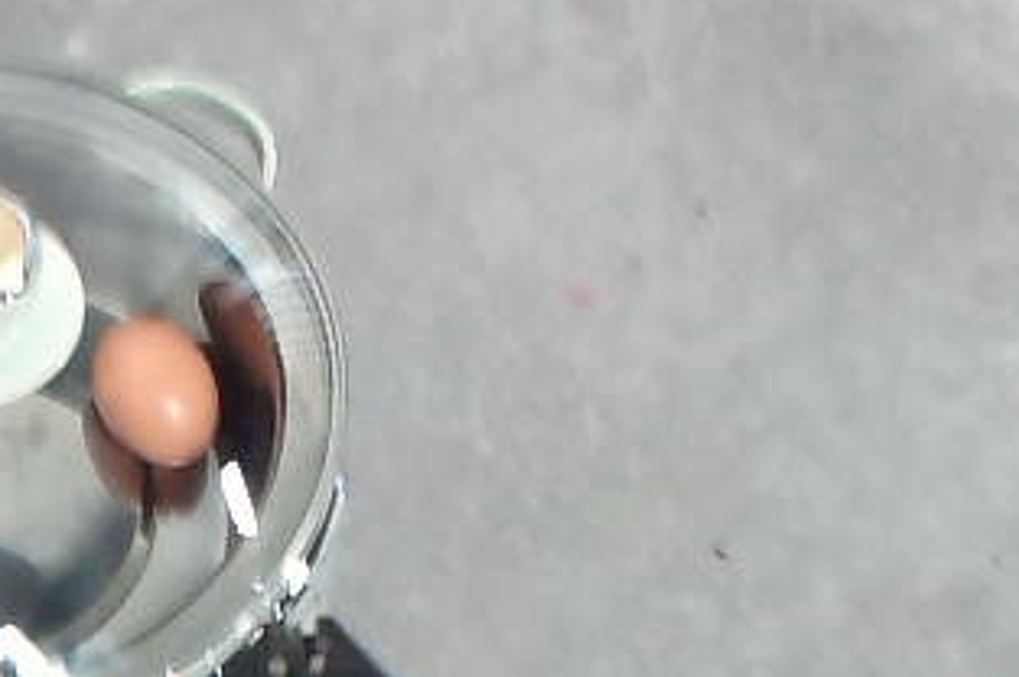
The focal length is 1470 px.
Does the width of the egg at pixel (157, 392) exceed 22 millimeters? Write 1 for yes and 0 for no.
1
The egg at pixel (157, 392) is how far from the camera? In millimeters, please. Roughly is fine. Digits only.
522
